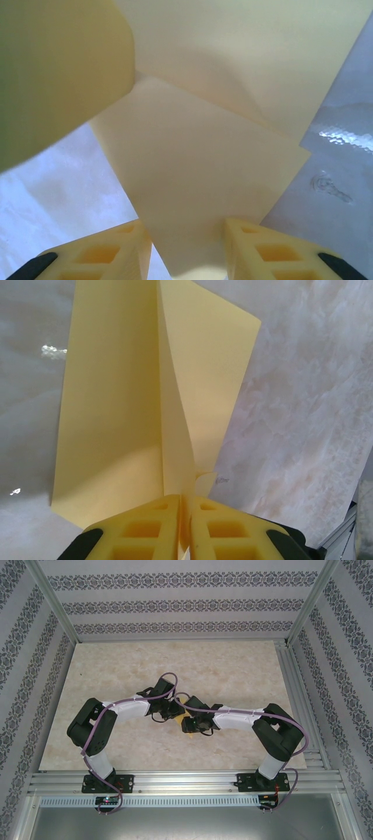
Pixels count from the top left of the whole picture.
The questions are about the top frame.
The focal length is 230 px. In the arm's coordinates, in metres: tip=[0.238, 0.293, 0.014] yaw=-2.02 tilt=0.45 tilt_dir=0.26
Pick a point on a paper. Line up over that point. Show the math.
Paper: pixel (192, 175)
Spot straight below the gripper: (192, 223)
Error right in the image ≈ 0.001 m
Error up in the image ≈ 0.021 m
Image right, in the arm's axes = (cos(yaw), sin(yaw)) = (cos(-2.02), sin(-2.02)) = (-0.434, -0.901)
Image up, in the arm's axes = (-sin(yaw), cos(yaw)) = (0.901, -0.434)
Move = error right × image right + error up × image up = 0.001 × (-0.434, -0.901) + 0.021 × (0.901, -0.434) = (0.018, -0.010) m
Goal = tip + move = (0.238, 0.293) + (0.018, -0.010) = (0.256, 0.283) m
Distance to move = √(0.018² + (-0.010)²) = 0.021 m
Lined up before the move (within 0.02 m)? 0.021 ≥ 0.02, so no
